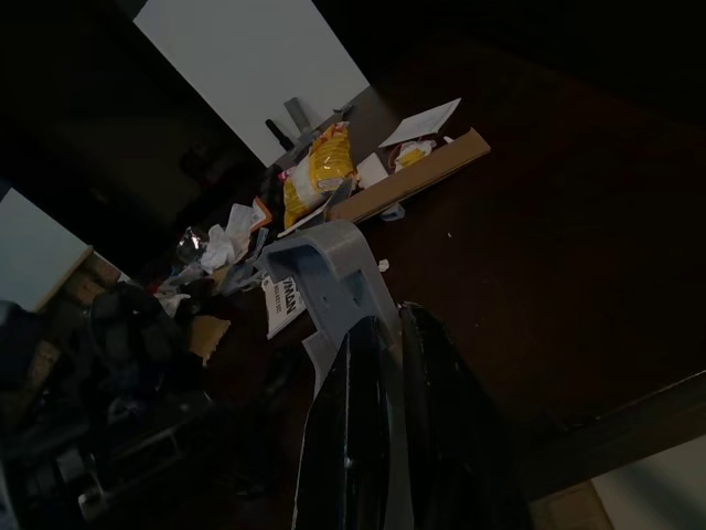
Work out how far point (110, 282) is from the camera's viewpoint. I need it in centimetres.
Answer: 60.1 centimetres
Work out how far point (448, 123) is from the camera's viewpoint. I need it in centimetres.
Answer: 43.5 centimetres
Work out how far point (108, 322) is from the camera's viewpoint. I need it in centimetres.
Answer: 39.4 centimetres
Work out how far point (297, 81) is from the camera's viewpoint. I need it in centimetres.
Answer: 92.3 centimetres
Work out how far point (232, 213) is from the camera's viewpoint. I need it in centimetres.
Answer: 56.8 centimetres
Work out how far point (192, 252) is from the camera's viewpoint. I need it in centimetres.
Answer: 57.1 centimetres
